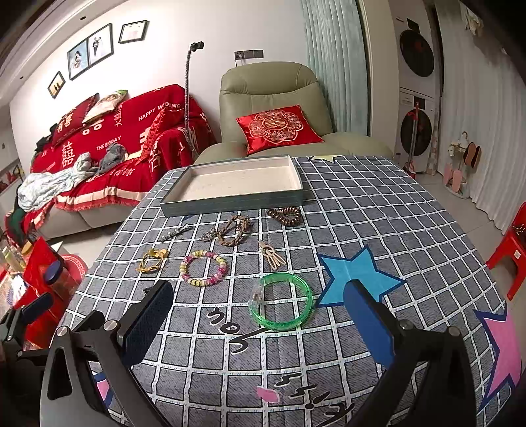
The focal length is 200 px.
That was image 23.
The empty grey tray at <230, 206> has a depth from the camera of 38.1 cm.
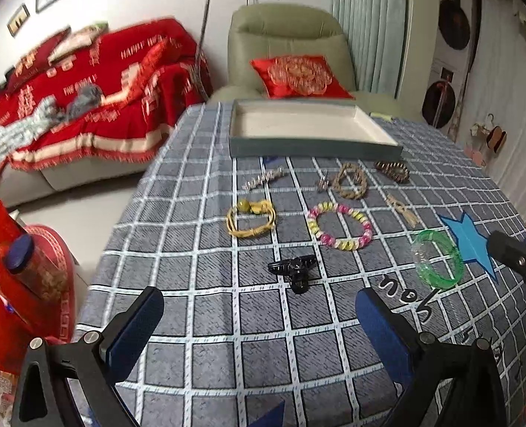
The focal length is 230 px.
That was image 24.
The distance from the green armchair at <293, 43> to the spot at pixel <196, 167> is 122.3 cm.
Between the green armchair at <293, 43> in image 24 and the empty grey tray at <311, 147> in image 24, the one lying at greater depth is the green armchair.
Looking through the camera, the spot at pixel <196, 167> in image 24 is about 31.7 cm away.
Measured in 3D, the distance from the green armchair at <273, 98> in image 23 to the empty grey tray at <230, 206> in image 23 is 115.8 cm.
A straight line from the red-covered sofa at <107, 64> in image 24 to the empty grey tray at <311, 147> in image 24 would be 160.3 cm long.
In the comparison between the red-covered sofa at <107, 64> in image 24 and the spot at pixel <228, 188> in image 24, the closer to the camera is the spot at pixel <228, 188> in image 24.
